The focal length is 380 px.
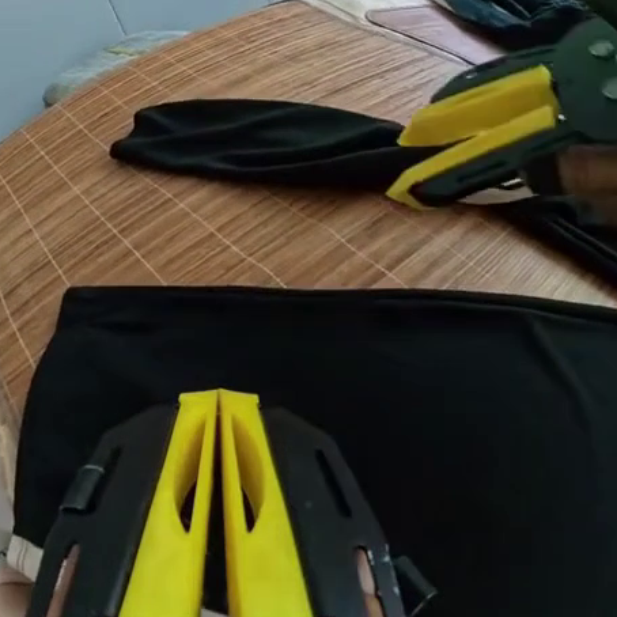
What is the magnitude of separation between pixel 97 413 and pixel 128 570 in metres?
0.246

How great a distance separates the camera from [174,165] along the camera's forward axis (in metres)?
0.424

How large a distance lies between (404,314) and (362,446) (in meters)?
0.112

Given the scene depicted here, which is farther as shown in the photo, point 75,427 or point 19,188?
point 19,188

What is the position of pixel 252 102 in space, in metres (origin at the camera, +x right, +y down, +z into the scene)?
(-0.059, -0.272, 0.475)

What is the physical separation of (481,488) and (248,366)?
0.191 metres

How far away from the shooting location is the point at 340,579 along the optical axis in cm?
6.1

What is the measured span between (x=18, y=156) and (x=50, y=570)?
0.646 m

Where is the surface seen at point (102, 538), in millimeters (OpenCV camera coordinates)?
(-39, 44, 58)

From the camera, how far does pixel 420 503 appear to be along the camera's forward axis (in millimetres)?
229

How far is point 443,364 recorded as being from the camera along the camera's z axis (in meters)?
0.284

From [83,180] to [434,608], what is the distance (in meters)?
0.575

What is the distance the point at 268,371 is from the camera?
0.927 ft

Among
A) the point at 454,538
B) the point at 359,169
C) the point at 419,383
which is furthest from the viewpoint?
the point at 359,169

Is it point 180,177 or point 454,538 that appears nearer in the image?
point 454,538

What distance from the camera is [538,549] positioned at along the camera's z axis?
0.686 feet

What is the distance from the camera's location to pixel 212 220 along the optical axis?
38.0 cm

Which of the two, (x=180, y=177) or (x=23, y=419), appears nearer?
(x=23, y=419)

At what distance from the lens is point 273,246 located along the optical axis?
35.8cm

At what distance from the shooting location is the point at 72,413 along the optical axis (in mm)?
257

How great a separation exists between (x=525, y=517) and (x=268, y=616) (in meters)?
0.248

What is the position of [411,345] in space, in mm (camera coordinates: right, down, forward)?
(79, 26, 293)

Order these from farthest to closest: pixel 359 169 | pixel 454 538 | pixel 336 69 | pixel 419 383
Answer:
pixel 336 69
pixel 359 169
pixel 419 383
pixel 454 538
